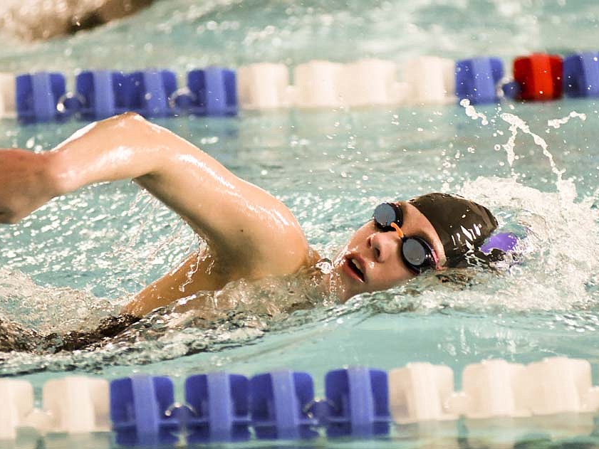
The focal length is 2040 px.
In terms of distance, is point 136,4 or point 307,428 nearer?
point 307,428

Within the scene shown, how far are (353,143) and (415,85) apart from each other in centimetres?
122

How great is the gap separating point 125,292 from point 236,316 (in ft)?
3.78

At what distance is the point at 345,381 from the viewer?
446 centimetres

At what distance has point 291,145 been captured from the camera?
8.58 meters

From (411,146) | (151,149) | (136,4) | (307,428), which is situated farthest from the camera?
(136,4)

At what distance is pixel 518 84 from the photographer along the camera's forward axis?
31.6ft

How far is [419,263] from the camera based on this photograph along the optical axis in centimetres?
487

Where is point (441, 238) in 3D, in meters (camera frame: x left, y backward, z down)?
(-0.35, -4.97, 0.03)

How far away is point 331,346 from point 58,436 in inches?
35.7

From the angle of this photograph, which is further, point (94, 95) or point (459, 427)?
point (94, 95)

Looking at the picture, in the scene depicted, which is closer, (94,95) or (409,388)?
(409,388)

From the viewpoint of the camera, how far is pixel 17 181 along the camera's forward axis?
321 cm

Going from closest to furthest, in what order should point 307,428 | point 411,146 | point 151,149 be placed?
point 151,149 → point 307,428 → point 411,146

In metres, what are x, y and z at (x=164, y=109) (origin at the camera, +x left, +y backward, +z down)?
(0.61, -9.24, -0.52)

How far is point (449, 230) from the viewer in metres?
4.99

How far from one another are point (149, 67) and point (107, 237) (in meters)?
4.18

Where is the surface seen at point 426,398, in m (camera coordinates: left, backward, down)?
(-0.28, -4.53, 0.39)

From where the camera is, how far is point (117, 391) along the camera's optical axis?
4428 millimetres

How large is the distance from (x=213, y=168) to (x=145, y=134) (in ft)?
1.14

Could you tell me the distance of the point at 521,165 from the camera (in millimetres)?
7836

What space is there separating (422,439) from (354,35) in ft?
26.1

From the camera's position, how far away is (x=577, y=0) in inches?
525
